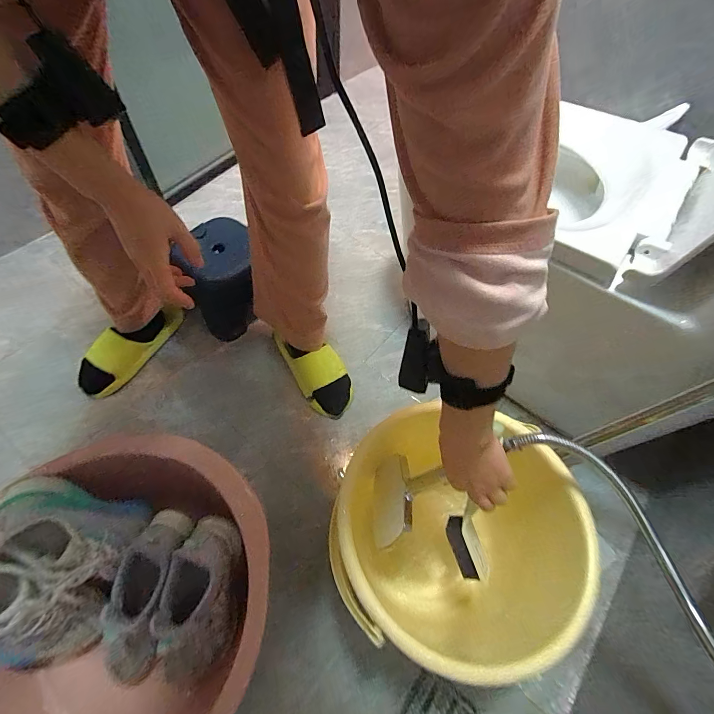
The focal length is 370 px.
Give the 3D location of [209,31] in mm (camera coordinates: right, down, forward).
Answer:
(-158, -350, 400)

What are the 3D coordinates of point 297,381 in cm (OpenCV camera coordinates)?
(-13.3, 5.4, 83.5)

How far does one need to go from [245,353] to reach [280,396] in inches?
5.85

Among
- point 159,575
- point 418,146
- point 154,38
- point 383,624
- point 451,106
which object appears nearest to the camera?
point 451,106

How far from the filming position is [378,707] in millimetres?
585

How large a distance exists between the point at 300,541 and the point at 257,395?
32.0 cm

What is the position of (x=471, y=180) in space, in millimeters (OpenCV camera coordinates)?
(60, -93, 197)

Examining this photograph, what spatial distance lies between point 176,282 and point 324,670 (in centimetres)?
63.7

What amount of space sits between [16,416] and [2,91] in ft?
2.403

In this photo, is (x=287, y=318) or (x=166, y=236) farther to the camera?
(x=287, y=318)

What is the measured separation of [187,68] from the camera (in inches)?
42.02

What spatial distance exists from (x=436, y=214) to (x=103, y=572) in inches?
25.46

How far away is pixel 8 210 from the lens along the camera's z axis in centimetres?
94.1

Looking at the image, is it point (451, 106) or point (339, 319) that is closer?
point (451, 106)

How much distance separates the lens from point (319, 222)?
0.585 m

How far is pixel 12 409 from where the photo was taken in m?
0.805

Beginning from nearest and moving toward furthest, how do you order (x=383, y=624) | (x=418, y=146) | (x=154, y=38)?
(x=418, y=146), (x=383, y=624), (x=154, y=38)

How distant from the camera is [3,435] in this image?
2.501 ft

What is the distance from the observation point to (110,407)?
80.5 cm

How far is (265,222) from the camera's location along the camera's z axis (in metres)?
0.573

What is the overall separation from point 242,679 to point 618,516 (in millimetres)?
723

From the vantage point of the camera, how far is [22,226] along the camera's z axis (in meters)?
0.974
